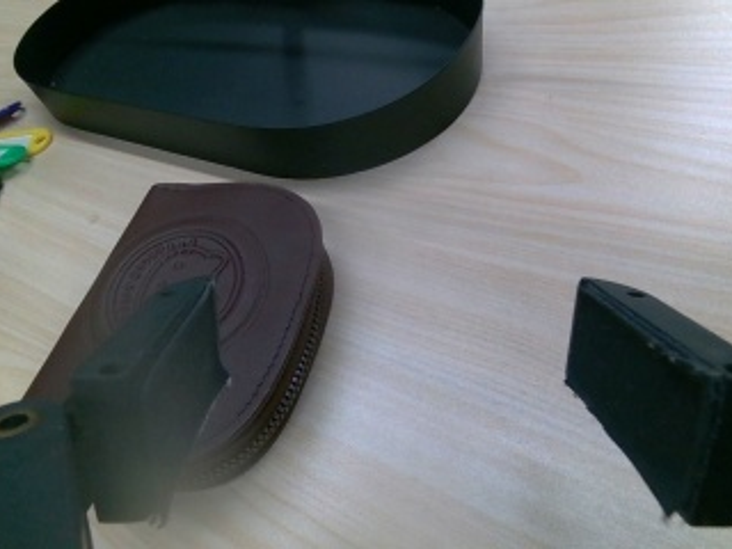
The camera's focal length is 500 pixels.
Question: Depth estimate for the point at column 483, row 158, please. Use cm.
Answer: The camera is 21.6 cm from the point at column 483, row 158.

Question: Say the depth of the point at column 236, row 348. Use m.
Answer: Roughly 0.152 m.

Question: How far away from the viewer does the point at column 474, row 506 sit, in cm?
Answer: About 14.1 cm from the camera.

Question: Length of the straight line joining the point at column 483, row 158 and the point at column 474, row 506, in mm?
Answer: Looks like 139 mm.

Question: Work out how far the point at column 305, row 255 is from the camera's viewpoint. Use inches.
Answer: That's 6.7 in.

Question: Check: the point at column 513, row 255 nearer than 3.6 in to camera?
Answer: No

